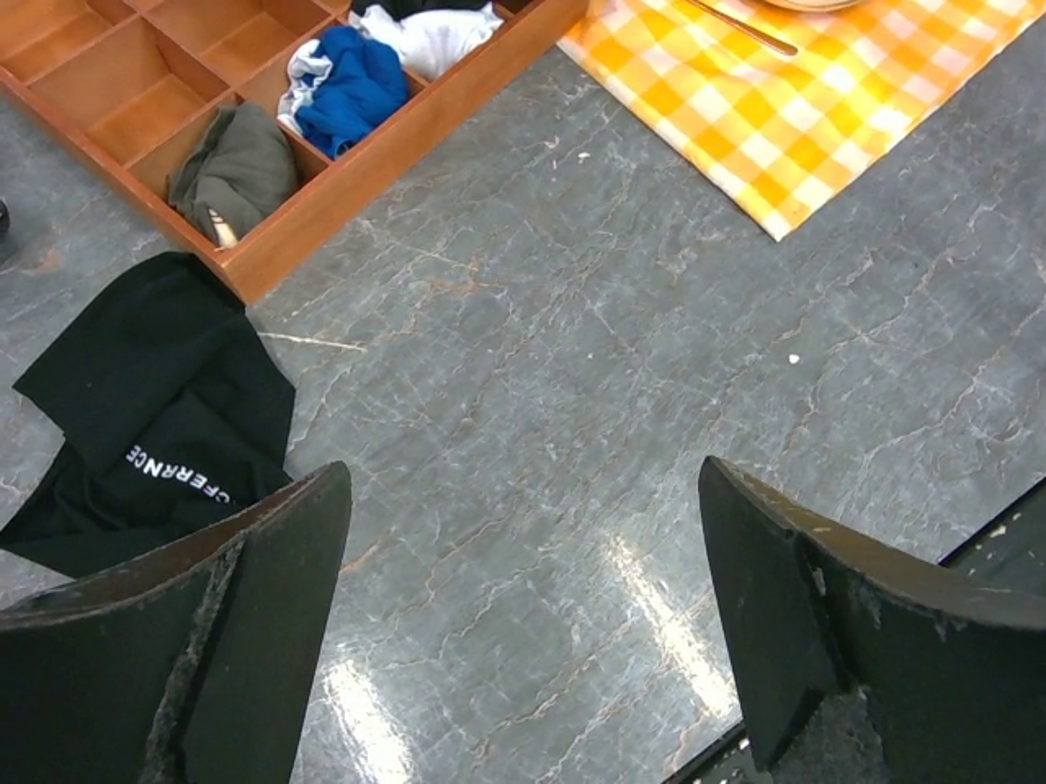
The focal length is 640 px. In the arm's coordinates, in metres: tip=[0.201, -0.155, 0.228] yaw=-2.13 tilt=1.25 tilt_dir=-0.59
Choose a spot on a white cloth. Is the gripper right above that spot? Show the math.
White cloth: pixel (430, 41)
Spot straight below the gripper: (490, 572)
Gap right in the picture ≈ -0.049 m
Gap up in the picture ≈ 0.328 m
Picture right, in the arm's axes = (cos(yaw), sin(yaw)) = (cos(-2.13), sin(-2.13)) = (-0.531, -0.848)
Picture up, in the arm's axes = (-sin(yaw), cos(yaw)) = (0.848, -0.531)
Move = gap right × picture right + gap up × picture up = -0.049 × (-0.531, -0.848) + 0.328 × (0.848, -0.531) = (0.304, -0.133) m
Goal = tip + move = (0.201, -0.155) + (0.304, -0.133) = (0.505, -0.288) m
Distance to move = √(0.304² + (-0.133)²) = 0.332 m
Lined up (within 0.02 m)? 0.332 ≥ 0.02, so no
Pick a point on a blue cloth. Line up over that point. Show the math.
Blue cloth: pixel (362, 93)
Spot straight below the gripper: (490, 572)
Gap right in the picture ≈ -0.089 m
Gap up in the picture ≈ 0.277 m
Picture right, in the arm's axes = (cos(yaw), sin(yaw)) = (cos(-2.13), sin(-2.13)) = (-0.531, -0.848)
Picture up, in the arm's axes = (-sin(yaw), cos(yaw)) = (0.848, -0.531)
Move = gap right × picture right + gap up × picture up = -0.089 × (-0.531, -0.848) + 0.277 × (0.848, -0.531) = (0.282, -0.072) m
Goal = tip + move = (0.201, -0.155) + (0.282, -0.072) = (0.483, -0.227) m
Distance to move = √(0.282² + (-0.072)²) = 0.291 m
Lined up already (within 0.02 m)? 0.291 ≥ 0.02, so no
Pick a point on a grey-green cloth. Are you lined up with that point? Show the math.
Grey-green cloth: pixel (241, 175)
Spot straight below the gripper: (490, 572)
Gap right in the picture ≈ -0.153 m
Gap up in the picture ≈ 0.216 m
Picture right, in the arm's axes = (cos(yaw), sin(yaw)) = (cos(-2.13), sin(-2.13)) = (-0.531, -0.848)
Picture up, in the arm's axes = (-sin(yaw), cos(yaw)) = (0.848, -0.531)
Move = gap right × picture right + gap up × picture up = -0.153 × (-0.531, -0.848) + 0.216 × (0.848, -0.531) = (0.264, 0.015) m
Goal = tip + move = (0.201, -0.155) + (0.264, 0.015) = (0.465, -0.140) m
Distance to move = √(0.264² + 0.015²) = 0.264 m
Lined up (within 0.02 m)? 0.264 ≥ 0.02, so no
